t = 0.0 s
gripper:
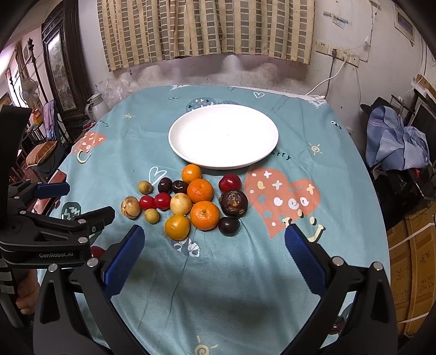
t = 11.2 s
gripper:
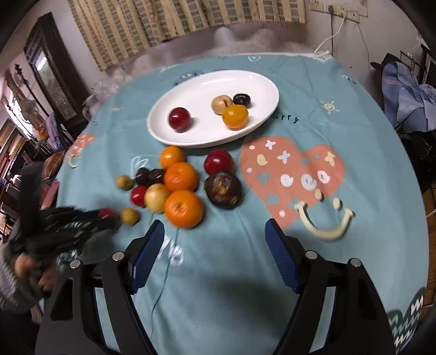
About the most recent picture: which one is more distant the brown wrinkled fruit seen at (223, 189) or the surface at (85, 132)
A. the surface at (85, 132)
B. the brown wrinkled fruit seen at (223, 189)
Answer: A
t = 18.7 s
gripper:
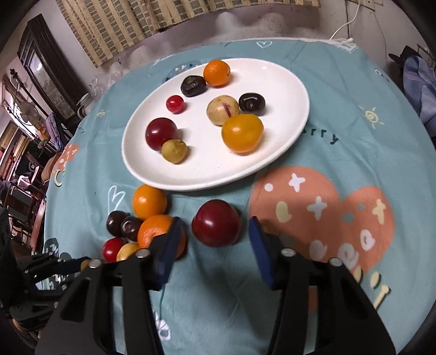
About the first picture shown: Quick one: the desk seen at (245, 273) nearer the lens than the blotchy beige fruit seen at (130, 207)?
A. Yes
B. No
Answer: A
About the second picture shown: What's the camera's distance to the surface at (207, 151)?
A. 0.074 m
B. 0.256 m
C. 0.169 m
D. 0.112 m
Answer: B
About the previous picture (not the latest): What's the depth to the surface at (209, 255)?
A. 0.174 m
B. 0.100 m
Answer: A
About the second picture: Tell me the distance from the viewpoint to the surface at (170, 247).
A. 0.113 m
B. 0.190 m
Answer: B
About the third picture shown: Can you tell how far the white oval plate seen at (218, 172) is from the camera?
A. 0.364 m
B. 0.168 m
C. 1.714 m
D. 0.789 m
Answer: B
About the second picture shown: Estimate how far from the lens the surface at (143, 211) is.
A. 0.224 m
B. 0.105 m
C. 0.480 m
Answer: A
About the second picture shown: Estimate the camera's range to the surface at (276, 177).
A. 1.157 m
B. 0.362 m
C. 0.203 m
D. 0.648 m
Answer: C
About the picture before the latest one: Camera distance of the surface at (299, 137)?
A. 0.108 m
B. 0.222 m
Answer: B
